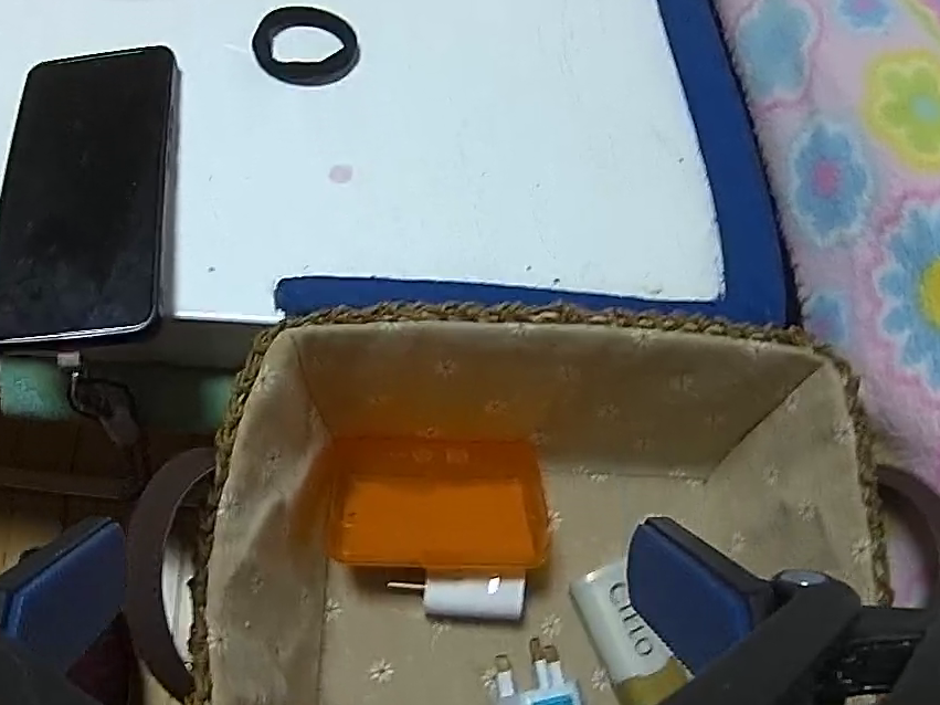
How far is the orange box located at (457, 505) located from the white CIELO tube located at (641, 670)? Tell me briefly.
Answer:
Best guess: 10.2 cm.
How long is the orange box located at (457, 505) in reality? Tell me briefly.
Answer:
Best guess, 8.8 cm.
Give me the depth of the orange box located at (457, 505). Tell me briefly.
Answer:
The depth is 33.1 cm.
